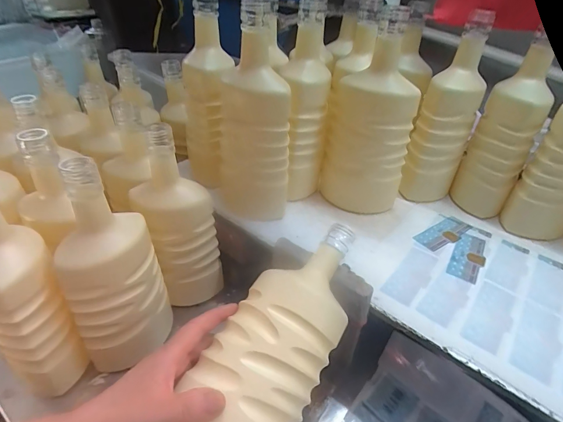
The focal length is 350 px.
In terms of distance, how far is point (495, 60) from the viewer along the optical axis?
1.450 feet

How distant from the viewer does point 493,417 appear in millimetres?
366

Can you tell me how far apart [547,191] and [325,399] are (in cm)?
36.9

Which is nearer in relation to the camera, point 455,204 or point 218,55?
point 218,55

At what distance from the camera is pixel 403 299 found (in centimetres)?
37.1

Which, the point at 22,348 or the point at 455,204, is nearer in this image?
the point at 22,348

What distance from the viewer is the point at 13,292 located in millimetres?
310

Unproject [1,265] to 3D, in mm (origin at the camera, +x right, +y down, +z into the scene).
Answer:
(-240, 46, 305)

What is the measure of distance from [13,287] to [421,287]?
0.396 meters

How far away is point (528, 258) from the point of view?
1.418ft

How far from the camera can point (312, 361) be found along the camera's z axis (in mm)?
305

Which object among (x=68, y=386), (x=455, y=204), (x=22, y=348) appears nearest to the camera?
(x=22, y=348)

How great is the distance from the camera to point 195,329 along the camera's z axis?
327mm

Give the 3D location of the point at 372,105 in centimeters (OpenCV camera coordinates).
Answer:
(10.7, -12.4, 40.7)

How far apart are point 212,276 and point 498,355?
13.69 inches

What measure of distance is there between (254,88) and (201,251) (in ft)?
0.700

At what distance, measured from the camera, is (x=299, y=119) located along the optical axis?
16.79 inches

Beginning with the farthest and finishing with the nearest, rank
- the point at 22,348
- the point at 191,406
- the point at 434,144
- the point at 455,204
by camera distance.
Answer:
the point at 455,204
the point at 434,144
the point at 22,348
the point at 191,406

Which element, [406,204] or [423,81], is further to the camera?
[406,204]

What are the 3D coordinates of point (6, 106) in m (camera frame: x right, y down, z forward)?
(-0.356, -0.136, 0.458)

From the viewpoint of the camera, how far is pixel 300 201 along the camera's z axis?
0.506m

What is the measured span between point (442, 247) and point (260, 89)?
0.972 ft

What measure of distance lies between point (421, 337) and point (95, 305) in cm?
32.2
